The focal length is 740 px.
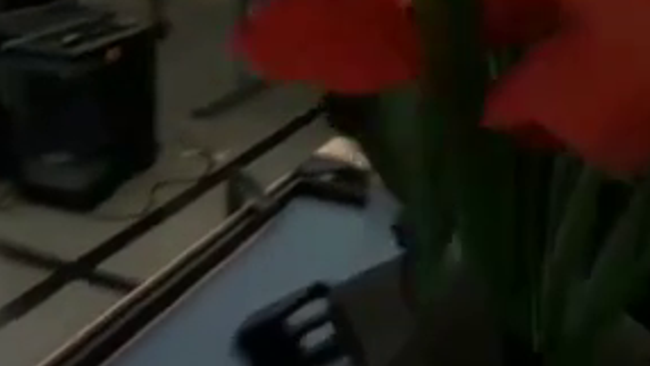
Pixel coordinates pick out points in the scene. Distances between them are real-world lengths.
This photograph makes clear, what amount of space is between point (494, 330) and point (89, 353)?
570 millimetres

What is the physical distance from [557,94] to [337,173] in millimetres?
847

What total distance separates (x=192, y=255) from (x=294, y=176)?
0.205m

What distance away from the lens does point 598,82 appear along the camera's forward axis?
5.9cm

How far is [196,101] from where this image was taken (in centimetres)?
360.0

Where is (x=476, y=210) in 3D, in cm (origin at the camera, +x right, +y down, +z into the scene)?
(1.7, 0.3, 7.9)

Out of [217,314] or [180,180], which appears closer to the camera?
[217,314]

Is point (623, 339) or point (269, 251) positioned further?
point (269, 251)

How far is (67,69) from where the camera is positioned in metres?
2.468

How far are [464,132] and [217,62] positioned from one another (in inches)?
164.39

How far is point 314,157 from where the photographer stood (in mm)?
943

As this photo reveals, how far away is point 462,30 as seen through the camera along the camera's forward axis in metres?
0.070

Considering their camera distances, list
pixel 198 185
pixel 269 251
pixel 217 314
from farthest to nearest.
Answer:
pixel 198 185, pixel 269 251, pixel 217 314

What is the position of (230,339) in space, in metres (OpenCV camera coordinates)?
(-0.075, 0.130, 0.637)

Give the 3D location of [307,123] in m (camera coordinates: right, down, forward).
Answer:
(-0.065, -0.277, 3.496)

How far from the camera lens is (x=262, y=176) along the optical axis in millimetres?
2956

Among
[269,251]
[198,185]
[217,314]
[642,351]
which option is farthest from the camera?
[198,185]

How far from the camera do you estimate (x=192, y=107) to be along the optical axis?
3517mm

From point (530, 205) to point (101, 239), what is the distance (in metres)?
2.496

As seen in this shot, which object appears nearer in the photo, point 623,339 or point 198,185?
point 623,339

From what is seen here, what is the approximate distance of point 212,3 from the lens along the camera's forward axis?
17.336ft

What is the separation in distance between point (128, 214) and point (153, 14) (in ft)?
7.370

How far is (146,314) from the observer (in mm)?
659
